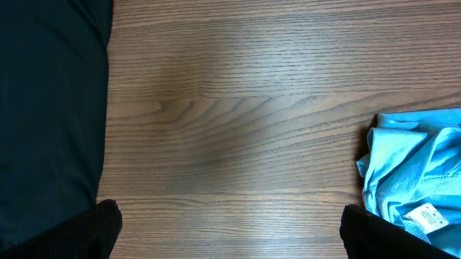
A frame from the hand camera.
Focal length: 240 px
Is the gap between the fingertips and the blue cloth at pixel <410, 165> smaller than 20 inches? Reply YES or NO.
YES.

does the white tag at pixel <425, 215> fall within 20 inches of gripper tips
Reply YES or NO.
YES.

